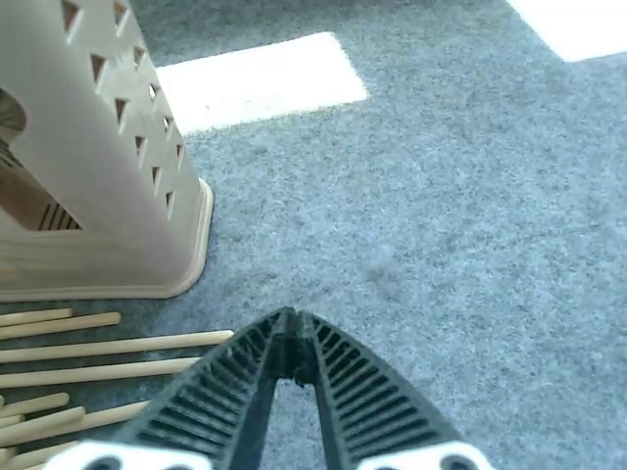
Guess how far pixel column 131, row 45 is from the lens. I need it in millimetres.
Roughly 150 mm
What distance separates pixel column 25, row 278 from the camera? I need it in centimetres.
Roughly 19.7 cm
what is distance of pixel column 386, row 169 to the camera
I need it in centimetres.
Roughly 25.0 cm
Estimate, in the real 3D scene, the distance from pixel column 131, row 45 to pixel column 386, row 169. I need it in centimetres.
Roughly 14.4 cm
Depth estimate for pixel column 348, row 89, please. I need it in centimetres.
Roughly 28.7 cm
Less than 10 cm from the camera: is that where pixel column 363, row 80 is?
Nope
